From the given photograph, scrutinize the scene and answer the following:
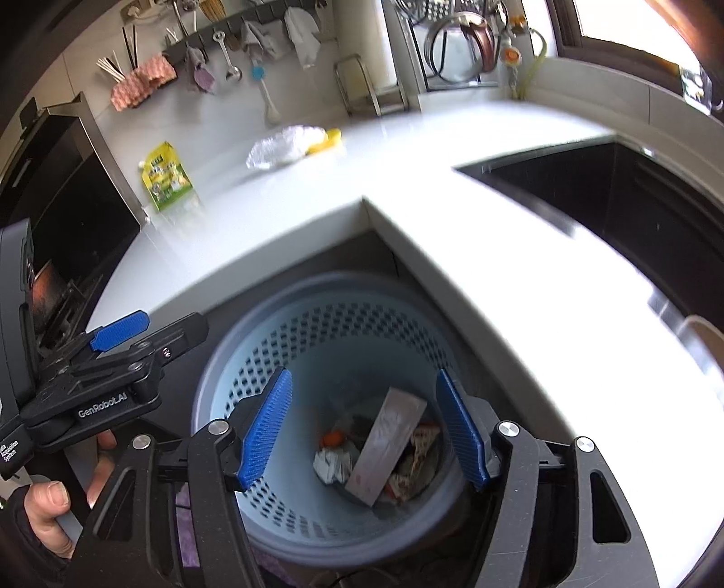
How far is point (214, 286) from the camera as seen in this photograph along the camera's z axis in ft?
0.821

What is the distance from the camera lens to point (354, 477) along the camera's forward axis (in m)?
0.356

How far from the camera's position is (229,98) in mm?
515

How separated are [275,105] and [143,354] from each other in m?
0.755

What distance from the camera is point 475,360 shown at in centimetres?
18.3

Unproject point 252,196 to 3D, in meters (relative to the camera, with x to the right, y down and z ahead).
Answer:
(-0.161, -0.162, 0.356)

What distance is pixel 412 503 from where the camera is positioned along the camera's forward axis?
30.6 cm

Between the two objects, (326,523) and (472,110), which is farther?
(472,110)

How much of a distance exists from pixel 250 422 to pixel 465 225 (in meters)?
0.177

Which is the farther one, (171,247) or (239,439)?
(171,247)

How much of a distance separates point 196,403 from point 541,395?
0.924ft

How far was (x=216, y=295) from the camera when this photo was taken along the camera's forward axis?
0.258 m

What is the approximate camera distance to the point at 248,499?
0.631ft

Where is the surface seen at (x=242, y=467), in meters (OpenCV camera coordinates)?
(-0.034, 0.044, 0.063)

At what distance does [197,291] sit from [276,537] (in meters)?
0.235

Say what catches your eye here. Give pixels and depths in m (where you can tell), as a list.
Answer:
- flat pinkish carton [387,446]: 0.346 m
- dark sink [633,217]
- yellow-green pouch [170,180]: 0.568 m
- white counter [475,217]: 0.185 m
- crumpled clear plastic bag [282,144]
- pale blue perforated trash basket [217,407]: 0.247 m

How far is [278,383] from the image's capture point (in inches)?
4.11

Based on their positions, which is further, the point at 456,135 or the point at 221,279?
the point at 456,135
